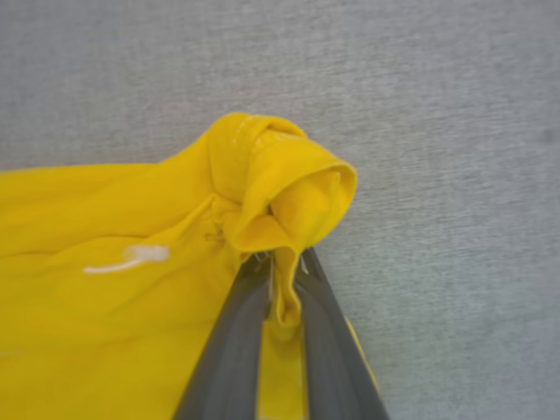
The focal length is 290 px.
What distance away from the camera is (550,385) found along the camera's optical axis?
115 millimetres

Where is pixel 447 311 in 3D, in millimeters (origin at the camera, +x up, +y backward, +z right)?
(-39, -110, 63)

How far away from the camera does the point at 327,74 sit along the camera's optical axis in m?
0.102

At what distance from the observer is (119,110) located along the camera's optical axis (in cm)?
10.5

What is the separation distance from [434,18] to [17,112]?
16.1 centimetres

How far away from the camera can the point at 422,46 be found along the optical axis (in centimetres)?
10.2

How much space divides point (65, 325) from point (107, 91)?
9.2 centimetres

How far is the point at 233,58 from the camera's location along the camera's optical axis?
103 mm

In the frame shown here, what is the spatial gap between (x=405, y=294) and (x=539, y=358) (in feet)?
0.205

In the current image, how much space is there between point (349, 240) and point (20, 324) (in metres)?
0.135

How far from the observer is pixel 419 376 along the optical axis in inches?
4.49

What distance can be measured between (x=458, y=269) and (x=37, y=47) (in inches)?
7.18

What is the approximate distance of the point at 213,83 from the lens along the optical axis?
0.103 metres

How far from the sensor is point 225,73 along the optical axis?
0.338ft

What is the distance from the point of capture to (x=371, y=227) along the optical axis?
0.106 m

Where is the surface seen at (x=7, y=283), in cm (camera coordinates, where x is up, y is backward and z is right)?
(-2.9, -10.9, -10.9)

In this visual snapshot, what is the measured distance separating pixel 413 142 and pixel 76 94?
0.127 metres

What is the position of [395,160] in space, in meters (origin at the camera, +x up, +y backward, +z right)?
(0.018, -0.104, 0.041)
